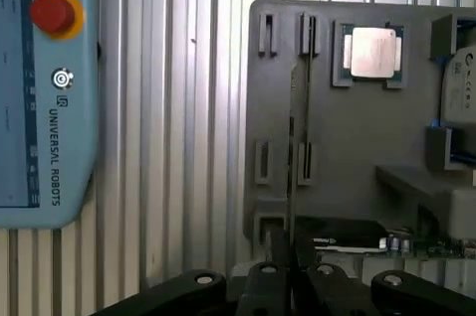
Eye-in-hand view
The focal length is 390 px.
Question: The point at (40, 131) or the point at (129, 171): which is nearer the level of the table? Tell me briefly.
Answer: Of the point at (40, 131) and the point at (129, 171), the point at (129, 171) is lower.

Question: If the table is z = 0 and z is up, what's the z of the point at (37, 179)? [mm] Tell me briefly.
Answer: Relative to the table, the height of the point at (37, 179) is 34 millimetres.

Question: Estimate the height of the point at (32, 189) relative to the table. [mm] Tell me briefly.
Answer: Relative to the table, the height of the point at (32, 189) is 34 millimetres.

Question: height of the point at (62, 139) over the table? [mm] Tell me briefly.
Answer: Measured up from the table, the point at (62, 139) is at 40 millimetres.

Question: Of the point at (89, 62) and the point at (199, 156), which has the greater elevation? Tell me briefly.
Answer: The one that's higher is the point at (89, 62).

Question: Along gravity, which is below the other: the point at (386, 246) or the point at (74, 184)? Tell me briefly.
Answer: Of the point at (386, 246) and the point at (74, 184), the point at (74, 184) is lower.

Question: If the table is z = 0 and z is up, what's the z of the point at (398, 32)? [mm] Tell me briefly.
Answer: The point at (398, 32) is 19 millimetres above the table.

